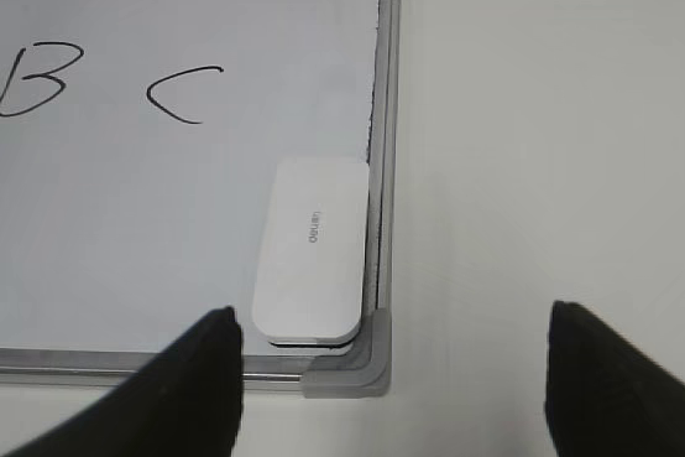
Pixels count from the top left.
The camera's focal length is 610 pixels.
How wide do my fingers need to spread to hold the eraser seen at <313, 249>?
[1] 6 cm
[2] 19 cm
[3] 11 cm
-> 1
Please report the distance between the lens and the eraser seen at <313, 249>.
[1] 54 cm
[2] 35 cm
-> 2
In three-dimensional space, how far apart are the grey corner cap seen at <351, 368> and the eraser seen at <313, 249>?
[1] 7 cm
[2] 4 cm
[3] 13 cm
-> 1
